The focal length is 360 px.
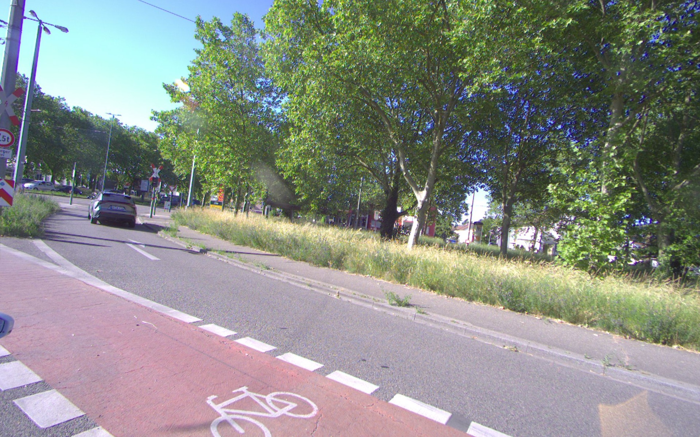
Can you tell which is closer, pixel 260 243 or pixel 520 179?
pixel 260 243

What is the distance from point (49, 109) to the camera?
6126 centimetres

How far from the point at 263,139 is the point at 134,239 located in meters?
16.2

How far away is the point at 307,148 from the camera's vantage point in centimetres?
1694

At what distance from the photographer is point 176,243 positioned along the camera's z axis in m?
15.1

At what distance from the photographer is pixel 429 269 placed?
32.1 feet

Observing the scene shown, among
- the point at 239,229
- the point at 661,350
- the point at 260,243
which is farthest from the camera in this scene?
the point at 239,229

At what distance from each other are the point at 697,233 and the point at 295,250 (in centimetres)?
1588

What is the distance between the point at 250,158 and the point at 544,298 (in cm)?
2061

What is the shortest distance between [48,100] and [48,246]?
2808 inches

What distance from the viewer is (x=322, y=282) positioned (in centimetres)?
914

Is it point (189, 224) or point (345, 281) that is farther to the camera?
point (189, 224)

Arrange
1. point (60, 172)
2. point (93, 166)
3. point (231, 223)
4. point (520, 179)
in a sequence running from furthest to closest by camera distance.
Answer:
point (60, 172) > point (93, 166) > point (520, 179) > point (231, 223)

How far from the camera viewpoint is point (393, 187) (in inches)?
1222

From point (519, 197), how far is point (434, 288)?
29983 millimetres

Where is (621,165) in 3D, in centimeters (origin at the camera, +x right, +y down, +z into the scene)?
(836, -186, 1113)

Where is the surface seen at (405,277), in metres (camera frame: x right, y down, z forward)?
(1.54, 1.34, 10.18)

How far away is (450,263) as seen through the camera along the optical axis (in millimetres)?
10462

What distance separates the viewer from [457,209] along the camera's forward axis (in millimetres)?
53638

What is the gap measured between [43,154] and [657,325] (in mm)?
79744

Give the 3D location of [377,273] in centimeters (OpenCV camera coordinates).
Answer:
(75, 127, 1054)

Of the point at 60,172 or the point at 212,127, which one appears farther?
the point at 60,172

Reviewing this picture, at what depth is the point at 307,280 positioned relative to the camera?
919 centimetres
